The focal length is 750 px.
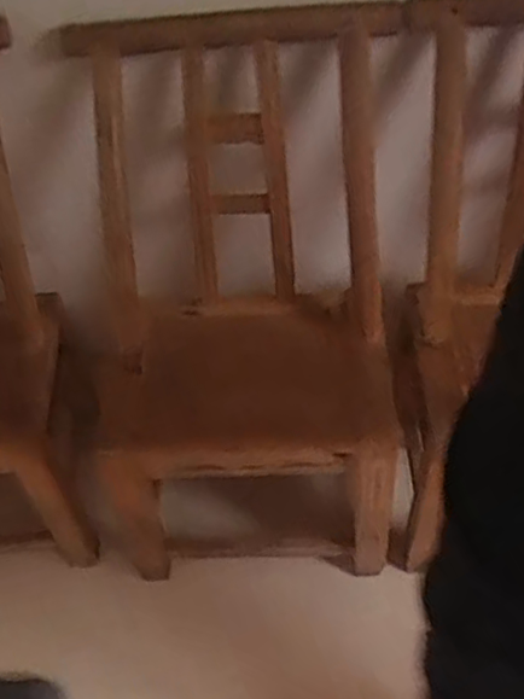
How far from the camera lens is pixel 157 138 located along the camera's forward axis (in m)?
1.106

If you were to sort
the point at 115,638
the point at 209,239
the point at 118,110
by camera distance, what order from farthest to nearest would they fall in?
the point at 115,638 → the point at 209,239 → the point at 118,110

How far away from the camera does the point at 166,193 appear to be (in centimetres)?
123.0

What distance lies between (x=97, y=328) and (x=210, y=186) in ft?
1.552

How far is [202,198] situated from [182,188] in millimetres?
258

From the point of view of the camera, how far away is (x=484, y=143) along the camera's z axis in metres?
1.092

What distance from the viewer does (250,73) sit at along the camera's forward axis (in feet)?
3.177

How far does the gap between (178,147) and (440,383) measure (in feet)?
1.758

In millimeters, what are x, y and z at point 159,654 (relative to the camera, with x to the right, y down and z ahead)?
(-165, 495, 1194)

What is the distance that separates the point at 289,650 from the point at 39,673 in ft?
1.301

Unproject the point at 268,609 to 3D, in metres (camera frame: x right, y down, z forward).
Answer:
(0.011, 0.442, 1.260)

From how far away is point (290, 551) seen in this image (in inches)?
47.86

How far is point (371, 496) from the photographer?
3.547 feet

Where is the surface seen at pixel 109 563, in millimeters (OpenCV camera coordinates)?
(-260, 364, 1258)

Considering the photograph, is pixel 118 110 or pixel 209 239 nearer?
pixel 118 110

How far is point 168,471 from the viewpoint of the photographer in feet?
3.293

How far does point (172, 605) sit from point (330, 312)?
22.46 inches

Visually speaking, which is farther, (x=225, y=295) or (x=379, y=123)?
(x=225, y=295)

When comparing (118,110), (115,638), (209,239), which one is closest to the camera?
(118,110)

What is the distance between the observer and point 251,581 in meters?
1.295

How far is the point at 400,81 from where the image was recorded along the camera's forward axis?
3.258ft

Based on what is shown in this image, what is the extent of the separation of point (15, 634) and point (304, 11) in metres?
1.008

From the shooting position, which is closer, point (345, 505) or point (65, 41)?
point (65, 41)
